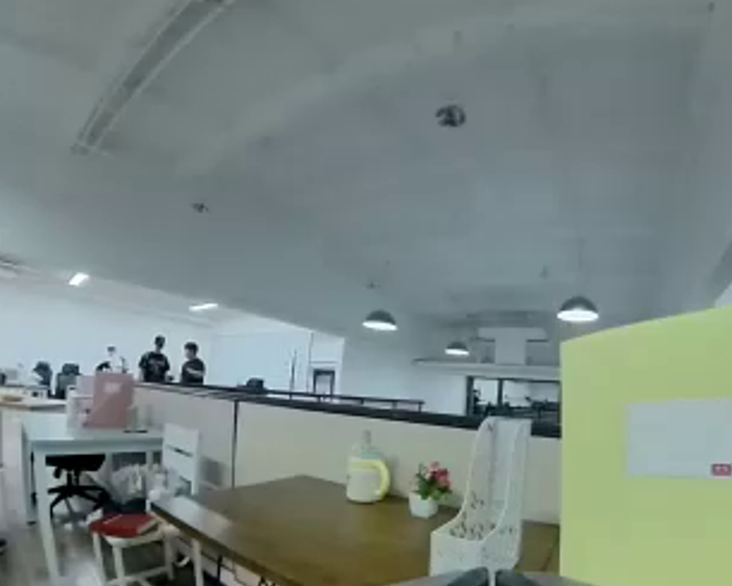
### Estimate the distance between the camera and point 417,331. In m, please. Round it. Format: JSON
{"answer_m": 6.8}

### Could you check if point 647,259 is closer to the camera than 7 m? Format: JSON
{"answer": true}

### Which is closer: point 663,414, point 221,185? Format: JSON
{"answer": "point 663,414"}

### Please give distance of point 611,116 from point 221,185. In m, please. Round it. Format: JSON
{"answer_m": 4.1}

### Camera distance of point 560,285, in m? Round it. Format: JSON
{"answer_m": 5.0}

### So how far away from us is point 611,116 in this picture, in m? Round it. Format: JSON
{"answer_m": 2.5}

### Can you tell how far point 448,192 is from the camera, in m? Round it. Format: JSON
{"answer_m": 3.9}

